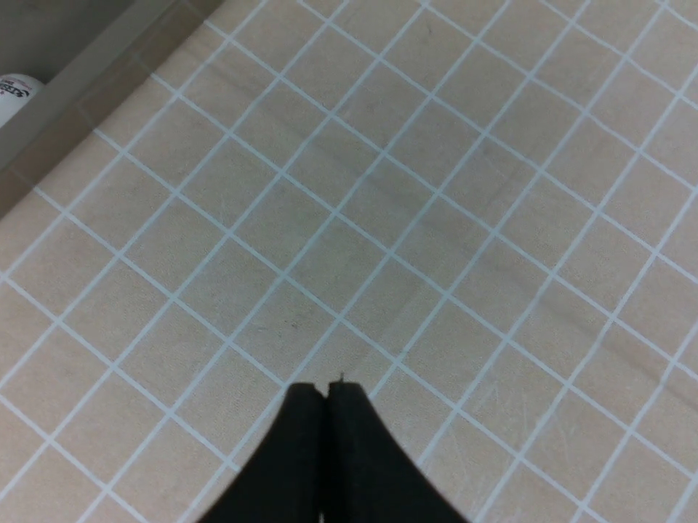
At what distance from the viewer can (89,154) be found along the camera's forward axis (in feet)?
1.186

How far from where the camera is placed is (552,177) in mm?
387

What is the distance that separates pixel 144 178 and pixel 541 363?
23.9cm

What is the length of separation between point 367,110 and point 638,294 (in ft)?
0.602

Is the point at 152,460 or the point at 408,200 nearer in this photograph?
the point at 152,460

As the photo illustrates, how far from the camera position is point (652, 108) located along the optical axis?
0.406 metres

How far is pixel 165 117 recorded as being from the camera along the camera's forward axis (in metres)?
0.372

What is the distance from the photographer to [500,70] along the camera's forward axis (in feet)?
1.320

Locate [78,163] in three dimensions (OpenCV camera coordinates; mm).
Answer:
(-151, -55, 360)

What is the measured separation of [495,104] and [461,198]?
0.209ft

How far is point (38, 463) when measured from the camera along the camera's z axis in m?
0.319

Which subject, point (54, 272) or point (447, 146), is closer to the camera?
point (54, 272)

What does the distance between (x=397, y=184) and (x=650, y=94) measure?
6.53 inches

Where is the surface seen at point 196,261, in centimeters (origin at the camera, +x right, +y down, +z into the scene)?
(-8.3, 0.0, 35.2)

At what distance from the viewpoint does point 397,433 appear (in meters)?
0.341

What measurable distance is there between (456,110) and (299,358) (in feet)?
0.567

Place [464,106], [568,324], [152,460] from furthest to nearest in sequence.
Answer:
[464,106] > [568,324] > [152,460]

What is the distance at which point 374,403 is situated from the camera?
0.343 m

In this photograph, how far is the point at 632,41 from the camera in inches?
16.42

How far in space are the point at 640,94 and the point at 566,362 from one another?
0.172 m

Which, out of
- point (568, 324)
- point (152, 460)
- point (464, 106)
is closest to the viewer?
point (152, 460)

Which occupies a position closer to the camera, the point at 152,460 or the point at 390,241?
the point at 152,460

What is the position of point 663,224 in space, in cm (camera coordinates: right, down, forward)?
(17.8, -2.1, 38.7)
